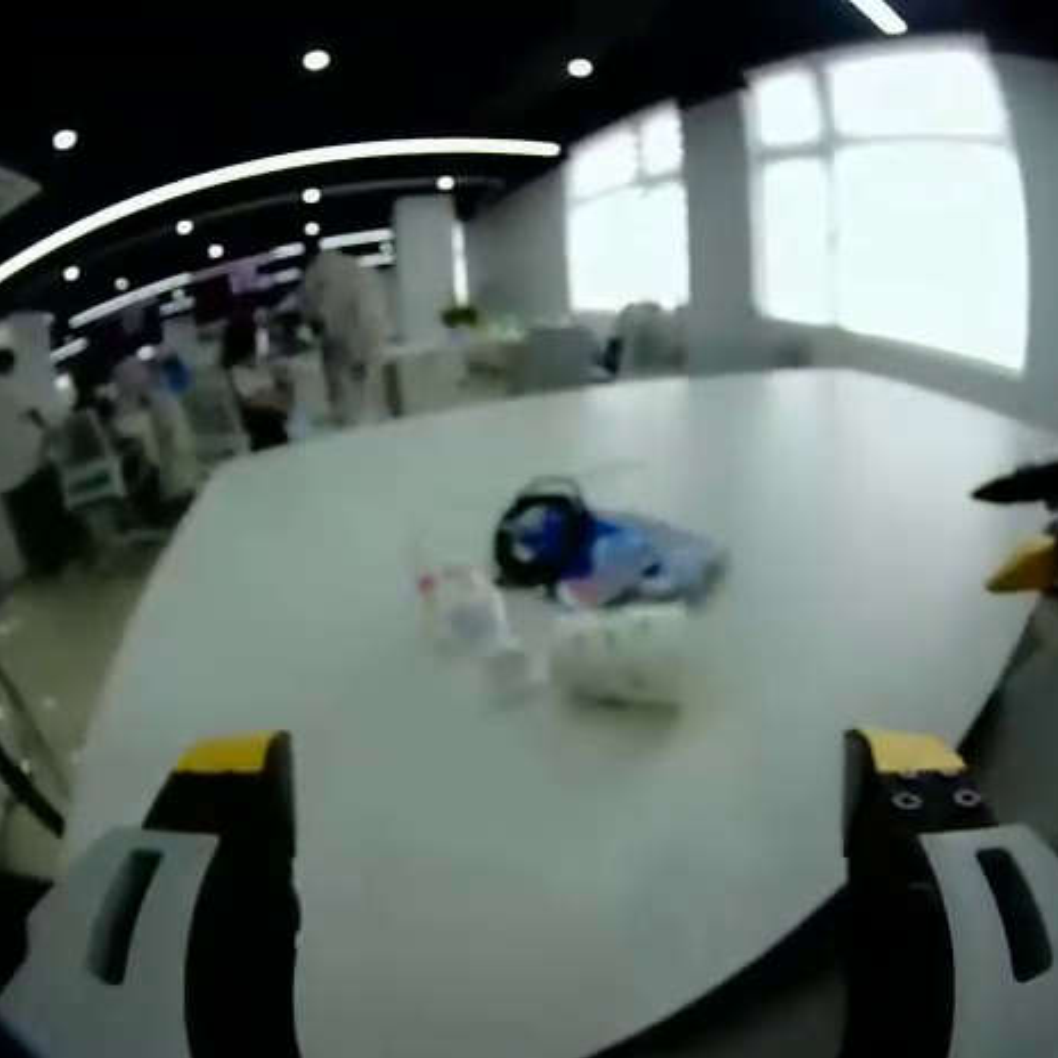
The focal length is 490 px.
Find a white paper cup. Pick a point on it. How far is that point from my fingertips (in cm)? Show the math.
Where the fingertips would meet: at (553, 723), depth ≈ 12.4 cm
White paper cup: at (625, 655), depth ≈ 28.2 cm
Forward = object depth − fingertip depth = 28.2 − 12.4 = 15.8 cm
Right of the fingertips ≈ 4.0 cm
Down from the fingertips ≈ 2.1 cm
Distance = √(forward² + right² + down²) = √(15.8² + 4.0² + 2.1²) = 16.4 cm
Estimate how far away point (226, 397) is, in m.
1.837
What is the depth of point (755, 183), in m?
2.257
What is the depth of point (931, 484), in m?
0.622
